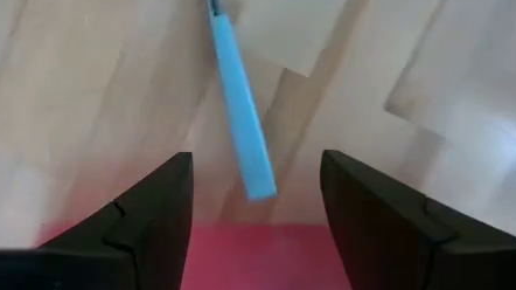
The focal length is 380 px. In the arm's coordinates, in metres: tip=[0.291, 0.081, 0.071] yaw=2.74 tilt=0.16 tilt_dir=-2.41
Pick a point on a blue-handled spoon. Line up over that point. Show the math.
Blue-handled spoon: at (231, 110)
Spot straight below the gripper: (241, 113)
Gap right in the image ~ -0.004 m
Gap up in the image ~ 0.002 m
Image right, in the arm's axes = (cos(yaw), sin(yaw)) = (cos(2.74), sin(2.74)) = (-0.920, 0.391)
Image up, in the arm's axes = (-sin(yaw), cos(yaw)) = (-0.391, -0.920)
Move = gap right * image right + gap up * image up = -0.004 * (-0.920, 0.391) + 0.002 * (-0.391, -0.920) = (0.003, -0.003) m
Target = tip + move = (0.291, 0.081) + (0.003, -0.003) = (0.294, 0.078) m
Length of the move = sqrt(0.003**2 + (-0.003)**2) = 0.004 m
Lined up to begin with (within 0.02 m)? 0.004 < 0.02, so yes
